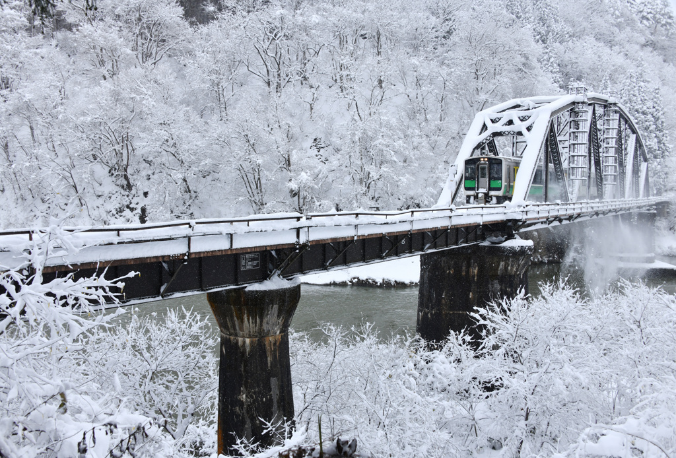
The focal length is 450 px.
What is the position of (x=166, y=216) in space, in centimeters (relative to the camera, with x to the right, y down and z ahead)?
(-1496, -107, 3888)

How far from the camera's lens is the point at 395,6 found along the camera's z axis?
4950cm

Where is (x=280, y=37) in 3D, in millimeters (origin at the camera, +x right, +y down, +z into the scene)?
(-5664, -18957, 44156)

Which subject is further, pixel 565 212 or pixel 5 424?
pixel 565 212

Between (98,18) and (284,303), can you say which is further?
(98,18)

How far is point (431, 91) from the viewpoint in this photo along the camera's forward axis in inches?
1774

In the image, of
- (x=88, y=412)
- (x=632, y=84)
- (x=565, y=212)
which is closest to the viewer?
(x=88, y=412)

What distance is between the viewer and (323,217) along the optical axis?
43.2ft

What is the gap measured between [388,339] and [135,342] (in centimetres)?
1161

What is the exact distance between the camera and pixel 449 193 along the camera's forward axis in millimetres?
28375

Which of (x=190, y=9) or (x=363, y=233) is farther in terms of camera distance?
(x=190, y=9)

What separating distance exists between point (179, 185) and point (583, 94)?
34.1m

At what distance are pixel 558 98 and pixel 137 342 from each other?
30.6 m

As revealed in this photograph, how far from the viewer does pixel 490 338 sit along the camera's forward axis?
12539 millimetres

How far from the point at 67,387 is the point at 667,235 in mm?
70093

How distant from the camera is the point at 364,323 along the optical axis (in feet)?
82.0

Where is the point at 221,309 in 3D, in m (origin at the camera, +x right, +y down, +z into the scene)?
(-3.15, 2.17, 12.04)

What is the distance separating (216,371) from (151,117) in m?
28.9

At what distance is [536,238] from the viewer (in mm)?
44062

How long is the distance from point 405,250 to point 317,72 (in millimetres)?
32853

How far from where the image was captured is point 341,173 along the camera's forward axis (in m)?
39.2

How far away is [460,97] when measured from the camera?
151ft

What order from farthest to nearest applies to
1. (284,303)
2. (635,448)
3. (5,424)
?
1. (284,303)
2. (635,448)
3. (5,424)
